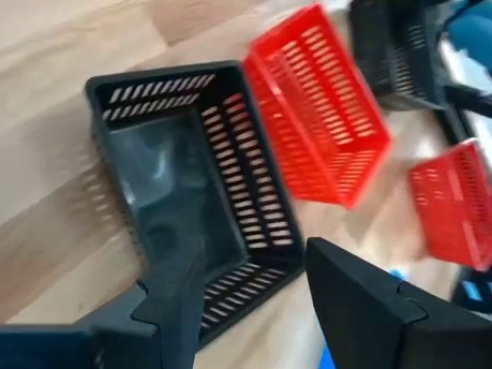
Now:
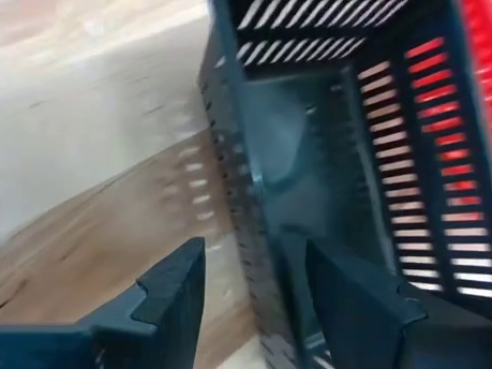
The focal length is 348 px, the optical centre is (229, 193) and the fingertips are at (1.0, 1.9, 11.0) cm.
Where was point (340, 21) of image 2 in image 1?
[176, 88]
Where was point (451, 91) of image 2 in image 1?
[249, 125]
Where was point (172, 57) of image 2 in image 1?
[72, 118]
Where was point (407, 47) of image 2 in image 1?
[224, 98]
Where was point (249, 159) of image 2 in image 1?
[123, 182]
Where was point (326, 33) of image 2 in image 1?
[170, 95]
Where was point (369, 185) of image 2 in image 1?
[217, 186]
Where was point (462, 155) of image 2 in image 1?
[262, 162]
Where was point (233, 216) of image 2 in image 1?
[123, 215]
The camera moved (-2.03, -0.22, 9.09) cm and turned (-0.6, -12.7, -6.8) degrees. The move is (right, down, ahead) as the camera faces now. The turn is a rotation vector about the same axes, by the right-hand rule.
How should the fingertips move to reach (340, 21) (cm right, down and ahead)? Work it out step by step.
Same point in image 1: (176, 88)
Lens distortion: small
Corrected for the turn = (176, 88) rotated by (0.6, 12.7, 6.8) degrees = (266, 84)
Parallax in x = 266 − 340 = -74 px
Pixels from centre = 266 − 229 = 37 px
Depth = (focal length × move right − pixels from centre × move ahead) ÷ parallax = (348 × (-2.03) − 37 × 9.09) ÷ (-74) = (-706.44 − 336.33) ÷ (-74) = -1042.77 ÷ (-74) = 14.1 cm
Right of the camera = (x − centre x) × depth ÷ focal length = (340 − 229) × 14.1 ÷ 348 = 4.5 cm
Down from the camera = (y − centre y) × depth ÷ focal length = (21 − 193) × 14.1 ÷ 348 = -7.0 cm
From the fingertips = (right, down, depth) − fingertips = (4.5, -7.0, 14.1) − (1.0, 1.9, 11.0) = (3.5, -8.9, 3.1) cm
Between the fingers? no
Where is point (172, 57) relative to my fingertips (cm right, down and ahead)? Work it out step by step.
Same point in image 1: (72, 118)
Lens distortion: small
Corrected for the turn = (72, 118) rotated by (0.6, 12.7, 6.8) degrees = (167, 107)
Parallax in y = 107 − 57 = 50 px
Pixels from centre = 107 − 193 = -86 px
Depth = (focal length × move down − pixels from centre × move ahead) ÷ parallax = (348 × (-0.22) − (-86) × 9.09) ÷ 50 = (-76.56 − (-781.74)) ÷ 50 = 705.18 ÷ 50 = 14.1 cm
Right of the camera = (x − centre x) × depth ÷ focal length = (172 − 229) × 14.1 ÷ 348 = -2.3 cm
Down from the camera = (y − centre y) × depth ÷ focal length = (57 − 193) × 14.1 ÷ 348 = -5.5 cm
From the fingertips = (right, down, depth) − fingertips = (-2.3, -5.5, 14.1) − (1.0, 1.9, 11.0) = (-3.3, -7.4, 3.1) cm
Between the fingers? no
